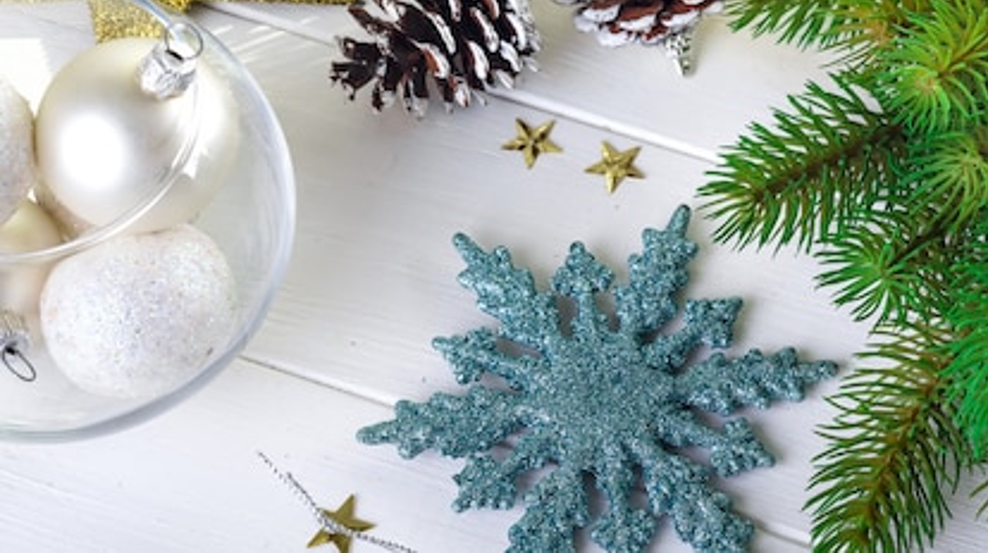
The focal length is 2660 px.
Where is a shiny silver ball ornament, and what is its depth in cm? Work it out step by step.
Location: (134, 134)
Opposite edges: (48, 208), (208, 67)
Span in pixels = √((208 − 48)² + (208 − 67)²) = 213 px
True span ≈ 5.2 cm
Distance = focal length × true span ÷ span in pixels = 2660 × 5.2 ÷ 213 = 64.9 cm
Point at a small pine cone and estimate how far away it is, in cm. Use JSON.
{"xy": [442, 29], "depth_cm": 71.4}
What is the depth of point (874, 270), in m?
0.623
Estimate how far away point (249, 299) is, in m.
0.670
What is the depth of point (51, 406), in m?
0.651
